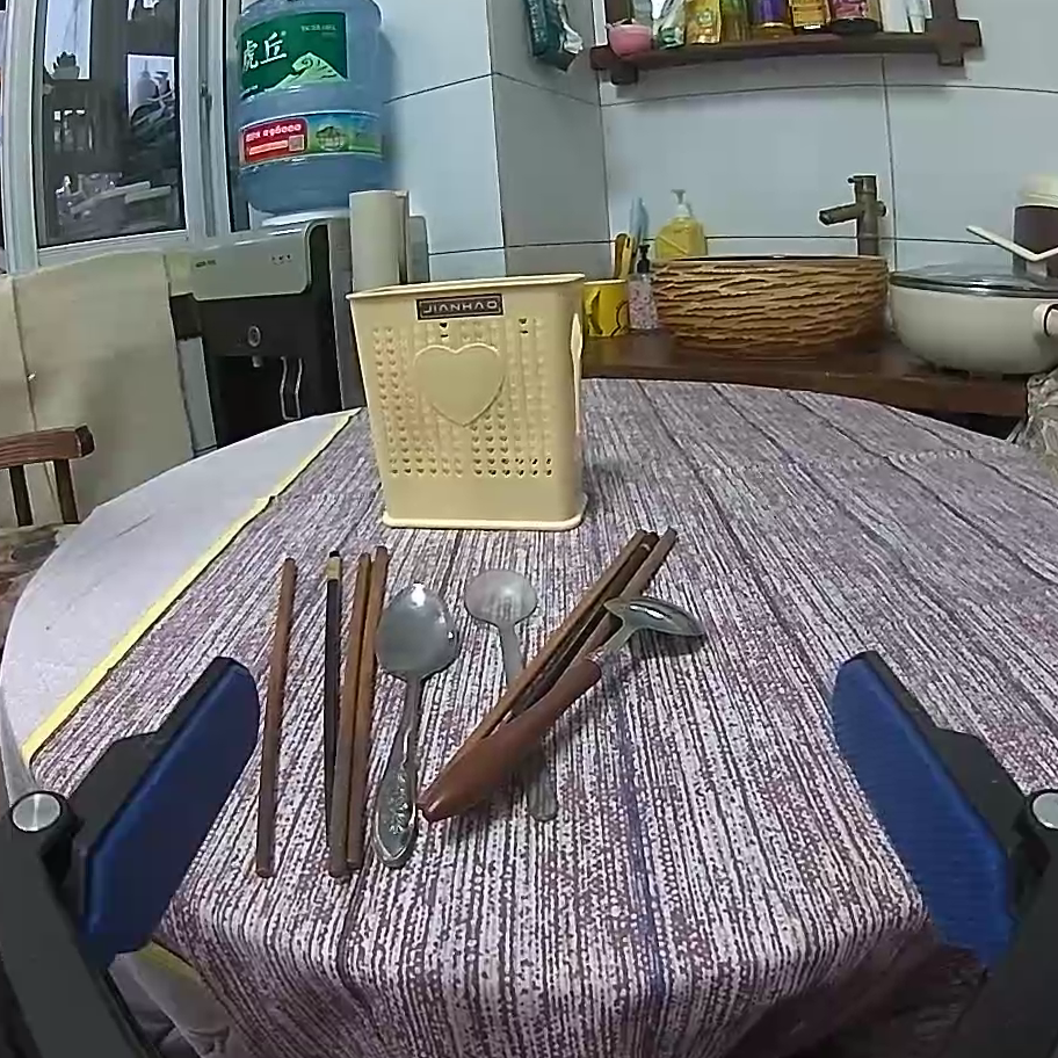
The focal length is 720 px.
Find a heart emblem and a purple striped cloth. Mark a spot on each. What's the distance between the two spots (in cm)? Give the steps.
Heart emblem: at (461, 375), depth ≈ 42.6 cm
Purple striped cloth: at (833, 544), depth ≈ 39.5 cm
Offset across the image ≈ 24.2 cm
Depth offset = 42.6 - 39.5 = 3.1 cm
Distance = √(offset across the image² + depth offset²) = √(24.2² + 3.1²) = 24.4 cm
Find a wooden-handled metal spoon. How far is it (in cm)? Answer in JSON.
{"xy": [543, 707], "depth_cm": 25.1}
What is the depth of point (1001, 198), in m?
1.042
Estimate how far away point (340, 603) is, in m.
0.364
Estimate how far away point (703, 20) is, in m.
1.137
